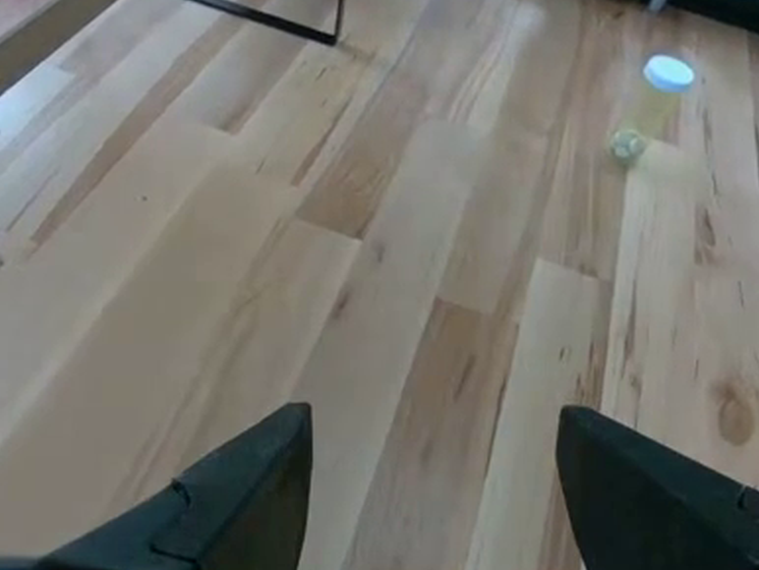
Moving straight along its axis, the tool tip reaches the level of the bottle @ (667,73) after 0.281 meters.
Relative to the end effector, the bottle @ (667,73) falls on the right.
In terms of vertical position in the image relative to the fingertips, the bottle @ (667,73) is further up.
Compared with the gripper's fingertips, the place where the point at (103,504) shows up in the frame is lower.
